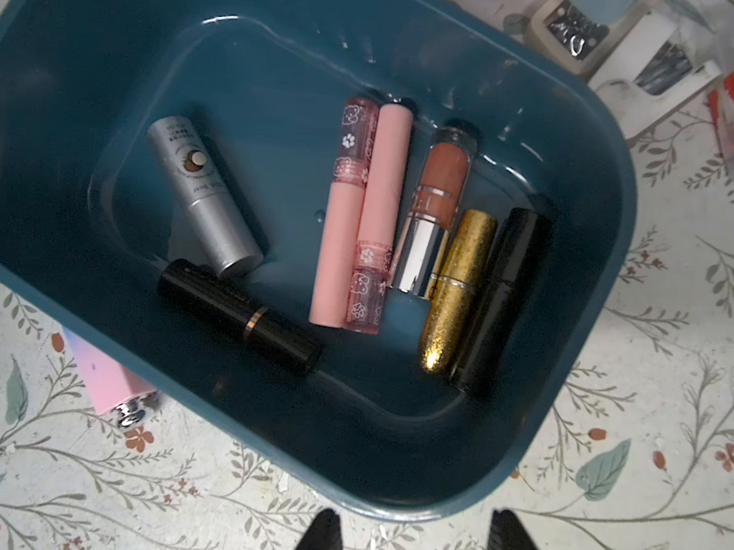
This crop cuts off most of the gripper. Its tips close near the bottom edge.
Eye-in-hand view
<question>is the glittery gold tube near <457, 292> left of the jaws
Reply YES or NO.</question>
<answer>NO</answer>
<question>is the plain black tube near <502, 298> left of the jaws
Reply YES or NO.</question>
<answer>NO</answer>
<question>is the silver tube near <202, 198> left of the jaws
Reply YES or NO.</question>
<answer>YES</answer>
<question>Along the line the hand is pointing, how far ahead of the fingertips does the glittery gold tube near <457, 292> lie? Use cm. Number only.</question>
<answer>11.7</answer>
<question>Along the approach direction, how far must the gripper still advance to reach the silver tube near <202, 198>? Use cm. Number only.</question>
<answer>13.5</answer>
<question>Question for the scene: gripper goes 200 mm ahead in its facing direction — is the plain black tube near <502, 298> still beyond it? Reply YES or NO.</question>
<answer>NO</answer>
